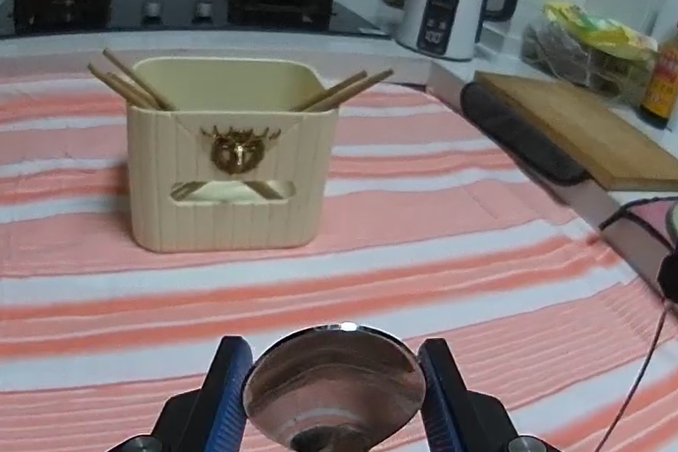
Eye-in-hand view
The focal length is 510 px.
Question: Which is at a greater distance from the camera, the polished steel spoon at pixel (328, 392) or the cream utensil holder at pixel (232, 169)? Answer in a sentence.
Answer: Of the polished steel spoon at pixel (328, 392) and the cream utensil holder at pixel (232, 169), the camera is farther from the cream utensil holder.

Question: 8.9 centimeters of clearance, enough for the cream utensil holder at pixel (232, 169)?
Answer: Nope.

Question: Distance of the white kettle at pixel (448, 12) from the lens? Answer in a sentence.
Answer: From the viewpoint of this photo, the white kettle at pixel (448, 12) is 77.7 centimeters away.

